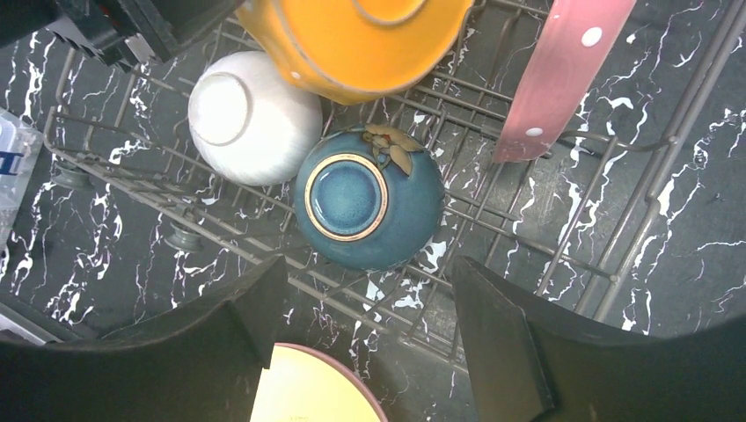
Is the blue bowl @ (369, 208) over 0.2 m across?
no

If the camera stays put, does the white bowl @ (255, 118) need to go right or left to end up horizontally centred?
right

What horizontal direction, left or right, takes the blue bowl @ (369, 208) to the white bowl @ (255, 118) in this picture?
left

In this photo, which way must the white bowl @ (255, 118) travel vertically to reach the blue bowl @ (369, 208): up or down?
down

